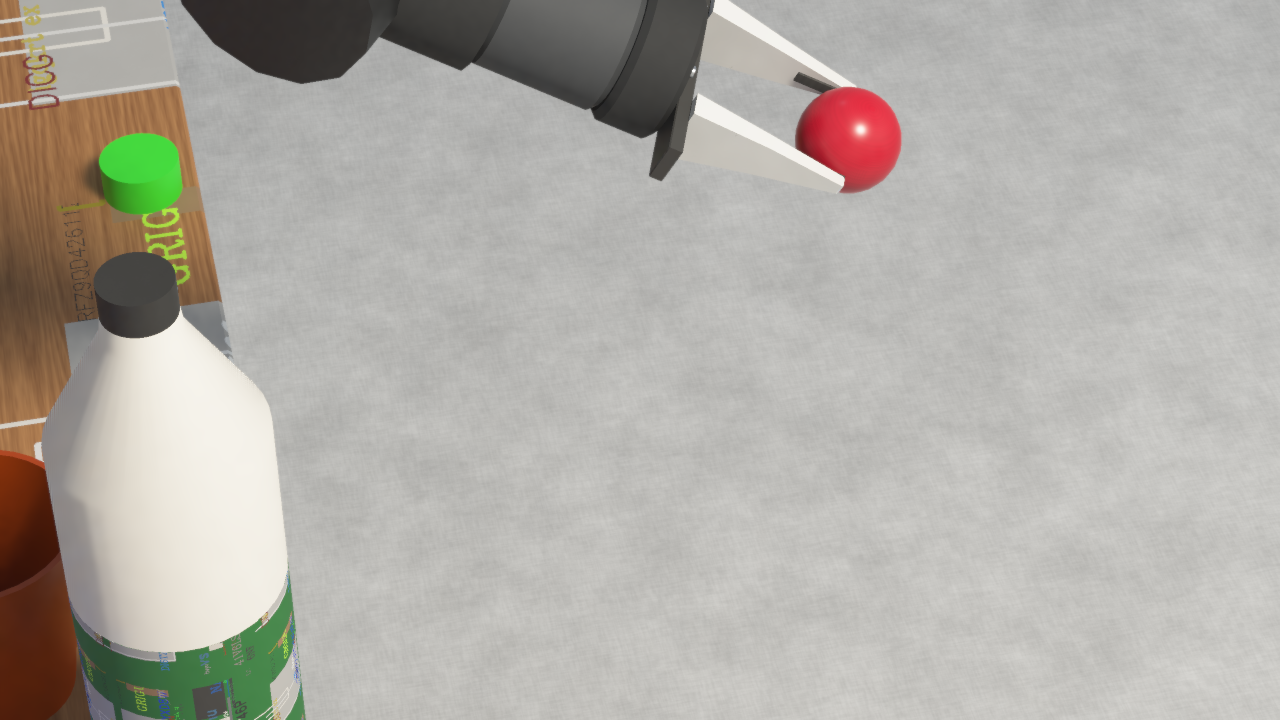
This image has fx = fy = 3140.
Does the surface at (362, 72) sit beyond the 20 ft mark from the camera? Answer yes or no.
no

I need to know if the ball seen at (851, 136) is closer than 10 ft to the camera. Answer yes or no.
yes

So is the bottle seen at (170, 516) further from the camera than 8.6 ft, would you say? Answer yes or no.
no

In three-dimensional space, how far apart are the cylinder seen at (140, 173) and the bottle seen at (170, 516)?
1.6 ft

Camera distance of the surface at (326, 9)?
3.8 ft

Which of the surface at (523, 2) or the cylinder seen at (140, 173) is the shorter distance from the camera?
the surface at (523, 2)

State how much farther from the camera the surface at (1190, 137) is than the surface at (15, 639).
4.8 ft

